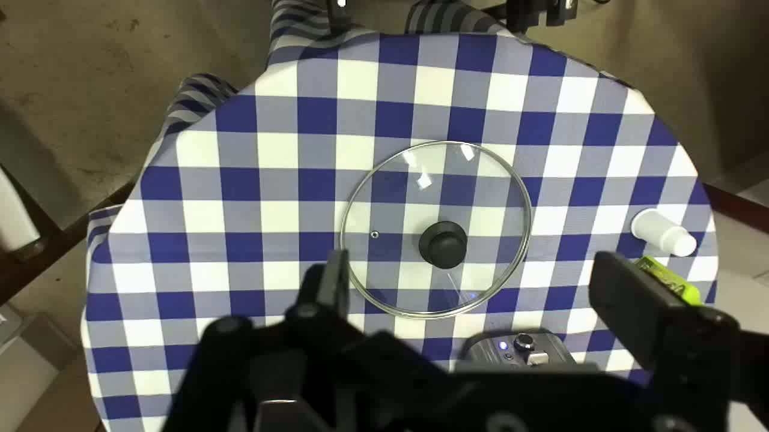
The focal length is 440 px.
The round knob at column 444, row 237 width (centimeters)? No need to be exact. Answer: 6 cm
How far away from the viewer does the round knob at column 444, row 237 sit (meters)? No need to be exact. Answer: 0.52 m
